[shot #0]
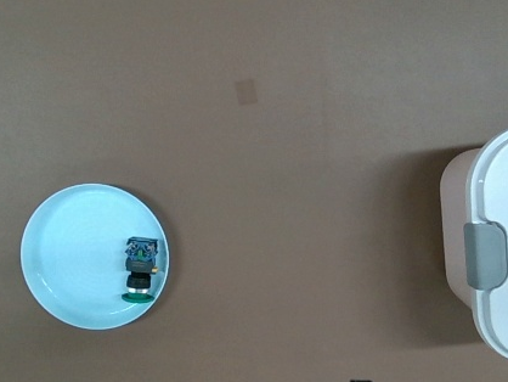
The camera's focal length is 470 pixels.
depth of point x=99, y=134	58.4 centimetres
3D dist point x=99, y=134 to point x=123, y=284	19.1 centimetres
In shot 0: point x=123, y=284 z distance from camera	59.3 centimetres
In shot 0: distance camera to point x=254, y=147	59.0 centimetres
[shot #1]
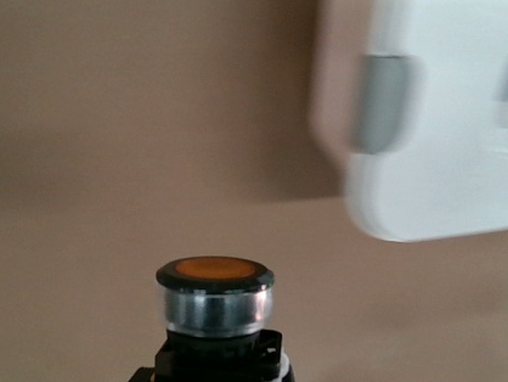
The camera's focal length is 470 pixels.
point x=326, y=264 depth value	57.1 centimetres
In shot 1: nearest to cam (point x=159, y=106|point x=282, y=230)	Point x=159, y=106
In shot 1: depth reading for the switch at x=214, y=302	12.5 centimetres
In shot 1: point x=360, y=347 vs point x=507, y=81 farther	Point x=360, y=347
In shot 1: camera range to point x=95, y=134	41.6 centimetres
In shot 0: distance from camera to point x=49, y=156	58.4 centimetres
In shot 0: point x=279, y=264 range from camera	60.0 centimetres
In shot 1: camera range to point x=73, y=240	45.5 centimetres
